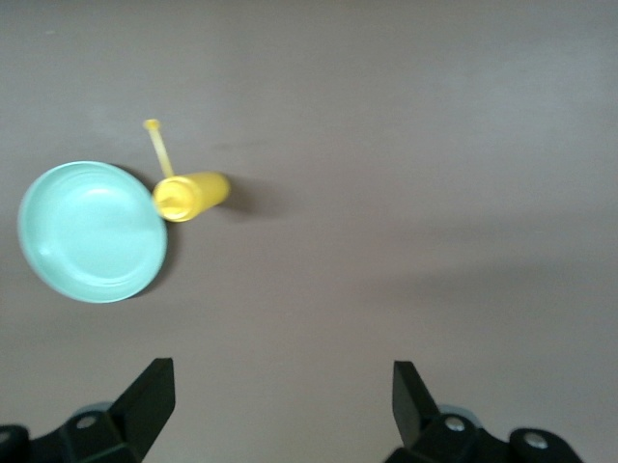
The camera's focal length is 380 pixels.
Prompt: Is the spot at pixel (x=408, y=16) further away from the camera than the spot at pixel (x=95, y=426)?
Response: Yes

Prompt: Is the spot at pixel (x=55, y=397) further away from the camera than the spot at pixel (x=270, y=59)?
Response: Yes

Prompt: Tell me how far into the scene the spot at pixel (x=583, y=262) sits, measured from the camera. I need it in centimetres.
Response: The distance between the camera and the spot at pixel (x=583, y=262) comes out to 53.9cm.

